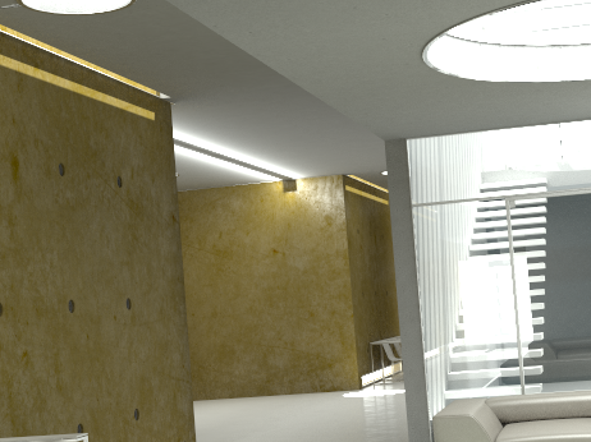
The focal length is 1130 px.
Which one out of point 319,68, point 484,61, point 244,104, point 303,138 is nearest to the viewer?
point 319,68

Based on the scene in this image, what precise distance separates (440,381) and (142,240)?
2808 mm

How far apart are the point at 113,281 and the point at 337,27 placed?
157 inches

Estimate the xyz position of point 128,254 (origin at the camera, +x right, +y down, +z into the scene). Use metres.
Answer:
(-1.36, 0.28, 9.44)

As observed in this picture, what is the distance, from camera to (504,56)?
746 cm

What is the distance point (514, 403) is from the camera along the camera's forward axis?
749 cm

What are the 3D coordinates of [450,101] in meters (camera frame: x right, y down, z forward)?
(1.12, -0.86, 8.15)

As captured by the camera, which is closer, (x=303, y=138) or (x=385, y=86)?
(x=385, y=86)

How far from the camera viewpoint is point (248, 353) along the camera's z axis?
57.7 feet

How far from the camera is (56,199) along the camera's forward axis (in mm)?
8334

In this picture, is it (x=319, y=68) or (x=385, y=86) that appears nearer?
(x=319, y=68)

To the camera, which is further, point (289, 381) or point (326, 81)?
point (289, 381)

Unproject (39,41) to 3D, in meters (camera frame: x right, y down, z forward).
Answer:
(-1.82, -1.28, 8.33)

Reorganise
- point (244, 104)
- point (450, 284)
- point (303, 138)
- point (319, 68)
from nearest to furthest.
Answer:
1. point (319, 68)
2. point (450, 284)
3. point (244, 104)
4. point (303, 138)

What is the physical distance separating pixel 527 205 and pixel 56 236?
3861mm

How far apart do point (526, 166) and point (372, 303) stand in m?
9.30

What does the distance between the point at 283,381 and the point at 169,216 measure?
24.6ft

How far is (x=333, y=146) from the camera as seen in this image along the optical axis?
46.9 ft

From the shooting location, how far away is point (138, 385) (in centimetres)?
937

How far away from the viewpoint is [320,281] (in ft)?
56.9

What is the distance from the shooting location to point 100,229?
8976 mm

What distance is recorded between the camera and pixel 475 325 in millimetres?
9587

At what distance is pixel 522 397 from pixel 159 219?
3.98 metres
